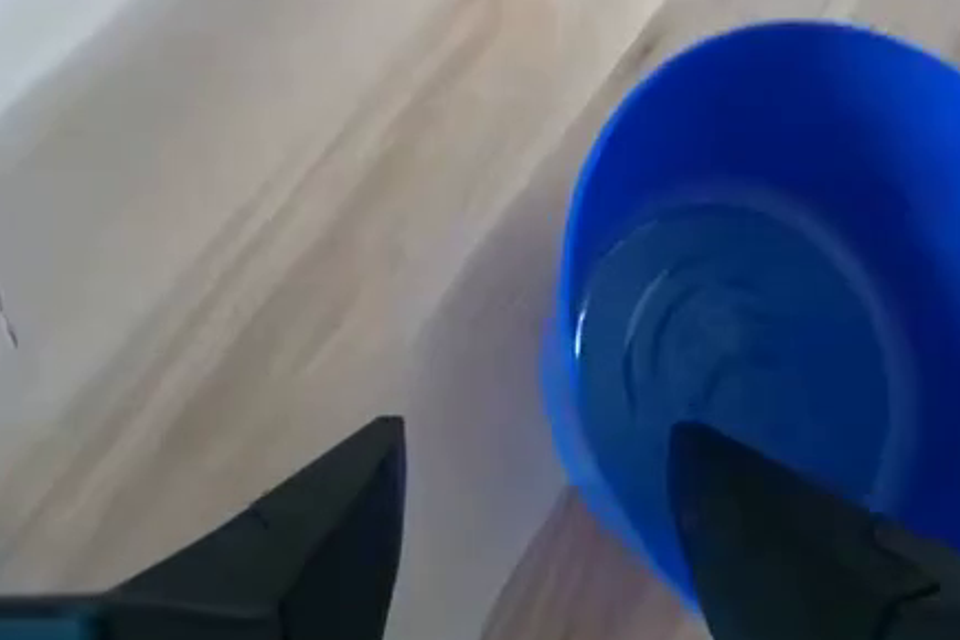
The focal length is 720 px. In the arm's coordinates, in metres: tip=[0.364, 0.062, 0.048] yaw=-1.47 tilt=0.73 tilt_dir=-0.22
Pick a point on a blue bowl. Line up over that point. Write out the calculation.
Blue bowl: at (954, 396)
Going straight down, the gripper lands at: (481, 490)
Error right in the image ≈ 0.104 m
Error up in the image ≈ 0.021 m
Image right, in the arm's axes = (cos(yaw), sin(yaw)) = (cos(-1.47), sin(-1.47)) = (0.101, -0.995)
Image up, in the arm's axes = (-sin(yaw), cos(yaw)) = (0.995, 0.101)
Move = error right × image right + error up × image up = 0.104 × (0.101, -0.995) + 0.021 × (0.995, 0.101) = (0.031, -0.101) m
Goal = tip + move = (0.364, 0.062) + (0.031, -0.101) = (0.395, -0.039) m
Distance to move = √(0.031² + (-0.101)²) = 0.106 m
Lined up before the move (within 0.02 m)? 0.106 ≥ 0.02, so no
